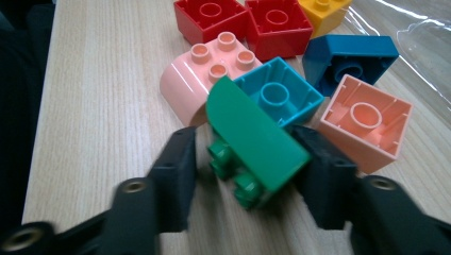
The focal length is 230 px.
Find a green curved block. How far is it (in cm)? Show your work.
Location: (259, 156)
Edge pixels: (206, 111), (282, 186)
Size in pixels = √((282 - 206)² + (186 - 111)²) = 107 px
Physical size ≈ 3.9 cm
Distance from the camera = focal length × physical size / size in pixels = 230 × 3.9 / 107 = 8.4 cm
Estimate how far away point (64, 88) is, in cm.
13.2
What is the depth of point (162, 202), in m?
0.068
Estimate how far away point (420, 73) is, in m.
0.140
